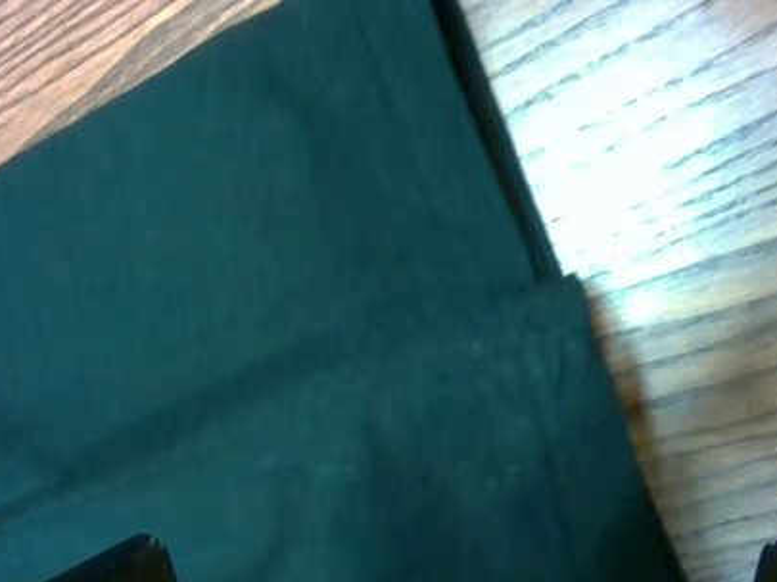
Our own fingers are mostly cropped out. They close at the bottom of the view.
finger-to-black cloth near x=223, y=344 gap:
11.9 centimeters.
